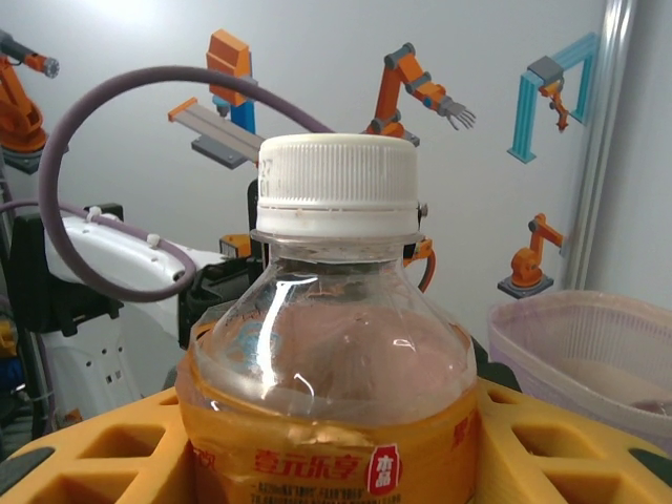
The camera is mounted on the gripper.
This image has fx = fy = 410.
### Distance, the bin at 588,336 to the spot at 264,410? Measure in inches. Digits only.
26

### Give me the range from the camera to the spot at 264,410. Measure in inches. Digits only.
2

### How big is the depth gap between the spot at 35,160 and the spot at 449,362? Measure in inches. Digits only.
22

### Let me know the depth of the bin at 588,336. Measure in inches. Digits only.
23

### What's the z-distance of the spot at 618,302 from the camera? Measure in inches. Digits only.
22

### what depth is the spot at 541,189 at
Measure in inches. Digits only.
31

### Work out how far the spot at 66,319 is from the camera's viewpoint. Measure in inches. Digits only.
16

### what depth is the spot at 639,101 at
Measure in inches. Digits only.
29

